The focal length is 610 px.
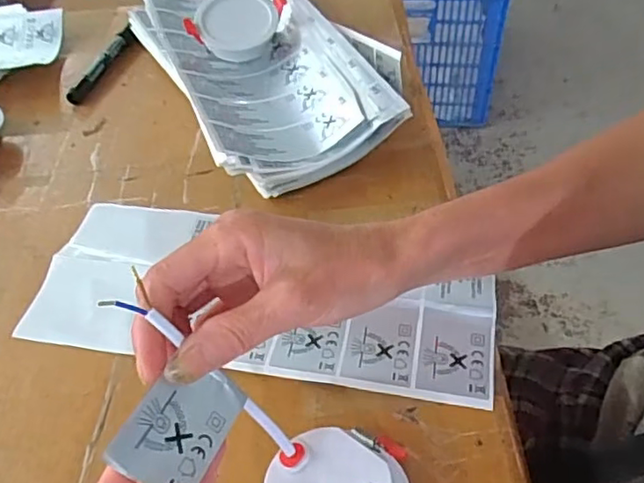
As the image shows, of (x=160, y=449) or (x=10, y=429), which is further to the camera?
(x=10, y=429)

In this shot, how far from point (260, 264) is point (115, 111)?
350mm

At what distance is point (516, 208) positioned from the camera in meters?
0.32

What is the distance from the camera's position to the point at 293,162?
0.45 metres

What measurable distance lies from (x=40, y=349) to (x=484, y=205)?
0.28m

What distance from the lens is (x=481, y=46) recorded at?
5.396 ft

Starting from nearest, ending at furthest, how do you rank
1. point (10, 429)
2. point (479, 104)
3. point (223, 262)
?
point (223, 262)
point (10, 429)
point (479, 104)

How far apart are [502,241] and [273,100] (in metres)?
0.26

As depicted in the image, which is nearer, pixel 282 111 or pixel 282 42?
pixel 282 111

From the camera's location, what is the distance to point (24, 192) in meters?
0.48

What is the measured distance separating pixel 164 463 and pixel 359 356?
0.15 metres

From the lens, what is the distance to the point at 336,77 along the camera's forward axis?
48.7 centimetres

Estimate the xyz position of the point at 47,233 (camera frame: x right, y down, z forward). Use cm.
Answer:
(-20.5, -0.6, 44.2)

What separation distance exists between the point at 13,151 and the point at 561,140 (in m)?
1.55

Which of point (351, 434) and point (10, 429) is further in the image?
point (10, 429)

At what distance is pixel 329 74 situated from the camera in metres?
0.49

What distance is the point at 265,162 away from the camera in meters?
0.44

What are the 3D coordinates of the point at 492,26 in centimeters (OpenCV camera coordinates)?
(44.1, -55.7, 161.1)

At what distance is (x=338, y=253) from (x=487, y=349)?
13.2 cm

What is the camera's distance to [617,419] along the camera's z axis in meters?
0.42

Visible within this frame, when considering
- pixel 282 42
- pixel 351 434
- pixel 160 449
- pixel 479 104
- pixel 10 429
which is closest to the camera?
pixel 160 449

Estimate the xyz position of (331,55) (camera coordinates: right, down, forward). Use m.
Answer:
(0.008, -0.154, 0.509)

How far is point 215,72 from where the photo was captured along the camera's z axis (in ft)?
1.73
